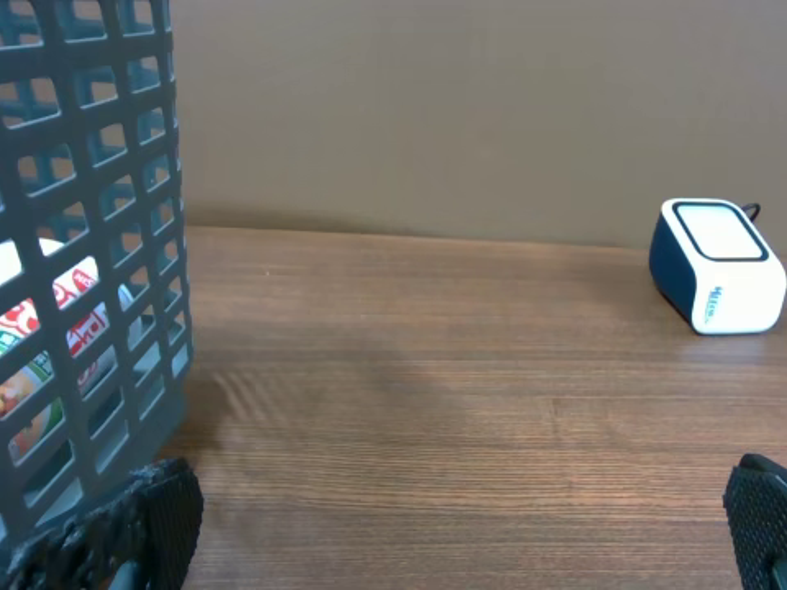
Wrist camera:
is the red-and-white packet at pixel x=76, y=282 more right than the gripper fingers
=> No
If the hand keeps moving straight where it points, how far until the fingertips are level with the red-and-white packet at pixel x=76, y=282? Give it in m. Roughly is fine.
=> Roughly 0.12 m
